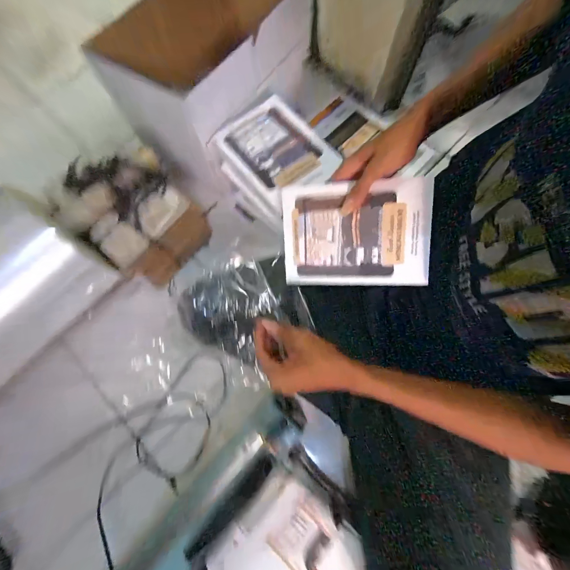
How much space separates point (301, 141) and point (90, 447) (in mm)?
661

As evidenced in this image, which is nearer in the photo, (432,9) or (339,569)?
(339,569)

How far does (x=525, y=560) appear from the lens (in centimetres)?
42.1

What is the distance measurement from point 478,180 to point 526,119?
7.6cm

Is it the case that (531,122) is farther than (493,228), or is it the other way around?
(493,228)

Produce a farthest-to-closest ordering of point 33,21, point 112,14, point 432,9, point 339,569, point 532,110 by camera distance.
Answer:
point 112,14 > point 33,21 > point 432,9 > point 339,569 > point 532,110

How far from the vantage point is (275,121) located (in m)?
0.463

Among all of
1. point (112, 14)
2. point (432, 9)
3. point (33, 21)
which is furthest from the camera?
point (112, 14)

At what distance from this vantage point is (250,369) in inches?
17.62

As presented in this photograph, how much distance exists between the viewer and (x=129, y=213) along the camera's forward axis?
44.5 cm

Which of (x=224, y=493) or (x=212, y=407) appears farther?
(x=212, y=407)

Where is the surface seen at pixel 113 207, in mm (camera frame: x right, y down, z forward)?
(-285, -128, 436)

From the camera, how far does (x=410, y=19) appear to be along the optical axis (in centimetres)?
52.0

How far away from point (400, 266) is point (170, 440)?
1.601ft

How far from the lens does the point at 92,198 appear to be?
0.424 meters

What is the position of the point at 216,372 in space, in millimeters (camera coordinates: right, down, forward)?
(-128, 163, 489)

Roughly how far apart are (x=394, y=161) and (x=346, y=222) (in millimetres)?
93

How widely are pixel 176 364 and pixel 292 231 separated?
0.339 meters

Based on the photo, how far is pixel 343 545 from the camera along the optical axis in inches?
14.74

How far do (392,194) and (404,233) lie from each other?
5.3 centimetres

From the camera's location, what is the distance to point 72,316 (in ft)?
1.537

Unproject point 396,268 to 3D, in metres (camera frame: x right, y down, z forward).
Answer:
(0.155, -0.023, 0.367)

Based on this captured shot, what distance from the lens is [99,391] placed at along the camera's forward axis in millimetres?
516
